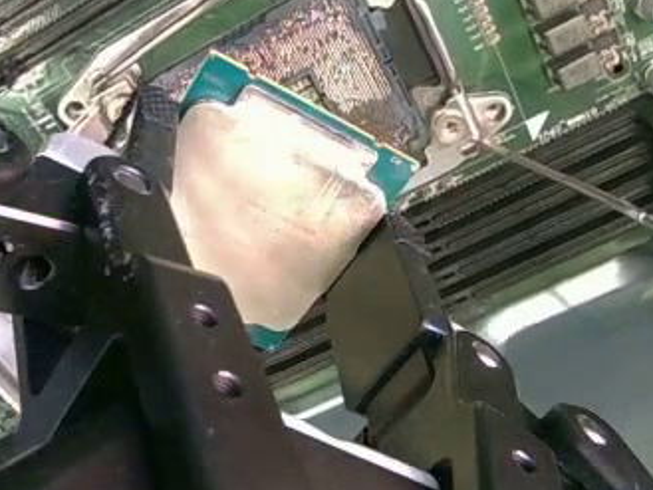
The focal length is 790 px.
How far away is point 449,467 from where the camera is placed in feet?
0.324

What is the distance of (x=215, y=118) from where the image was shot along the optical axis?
134 mm

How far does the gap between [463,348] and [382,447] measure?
0.065 ft

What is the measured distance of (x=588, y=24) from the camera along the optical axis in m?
0.204

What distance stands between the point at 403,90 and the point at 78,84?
8.2cm

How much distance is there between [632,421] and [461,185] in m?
0.073

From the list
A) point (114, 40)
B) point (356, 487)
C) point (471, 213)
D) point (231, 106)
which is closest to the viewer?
point (356, 487)

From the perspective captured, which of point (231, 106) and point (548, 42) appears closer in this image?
point (231, 106)

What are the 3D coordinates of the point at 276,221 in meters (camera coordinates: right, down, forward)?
(-0.009, -0.004, 0.145)

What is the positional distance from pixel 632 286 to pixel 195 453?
0.200 m

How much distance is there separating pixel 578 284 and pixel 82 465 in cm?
20.3

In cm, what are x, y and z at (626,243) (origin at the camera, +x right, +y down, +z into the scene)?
(8.6, -0.1, 24.2)

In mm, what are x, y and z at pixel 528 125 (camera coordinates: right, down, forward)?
(53, -32, 218)

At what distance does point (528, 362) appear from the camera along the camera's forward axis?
0.236m

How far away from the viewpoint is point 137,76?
0.192 meters

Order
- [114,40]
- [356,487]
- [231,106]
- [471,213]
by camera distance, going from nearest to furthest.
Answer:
[356,487] < [231,106] < [114,40] < [471,213]

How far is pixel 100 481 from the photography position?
0.221 feet

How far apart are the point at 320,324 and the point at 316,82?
0.077 metres

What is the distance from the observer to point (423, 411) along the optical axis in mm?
115

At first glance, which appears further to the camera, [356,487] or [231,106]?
[231,106]

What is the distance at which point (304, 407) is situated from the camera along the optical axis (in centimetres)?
25.7

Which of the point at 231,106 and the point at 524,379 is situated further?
the point at 524,379

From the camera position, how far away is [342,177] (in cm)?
14.4
